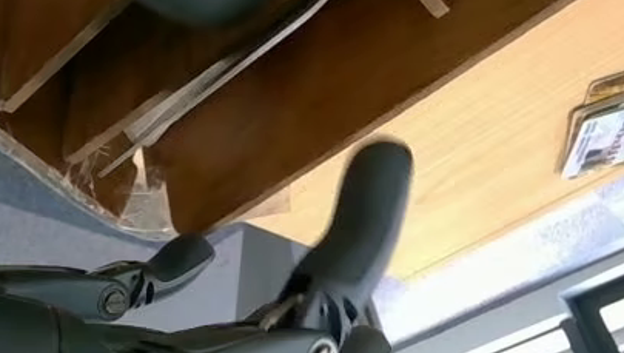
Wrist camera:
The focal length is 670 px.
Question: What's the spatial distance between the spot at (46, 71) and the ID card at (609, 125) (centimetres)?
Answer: Close to 40.9 cm.

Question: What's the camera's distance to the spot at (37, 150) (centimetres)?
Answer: Approximately 17.2 cm.

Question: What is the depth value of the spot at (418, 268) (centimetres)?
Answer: Looks like 62.9 cm.

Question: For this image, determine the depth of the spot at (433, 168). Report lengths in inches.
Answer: Maybe 18.6 in.

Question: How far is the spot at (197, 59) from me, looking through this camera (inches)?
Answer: Its depth is about 6.0 in.

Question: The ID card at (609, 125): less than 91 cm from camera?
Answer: Yes.

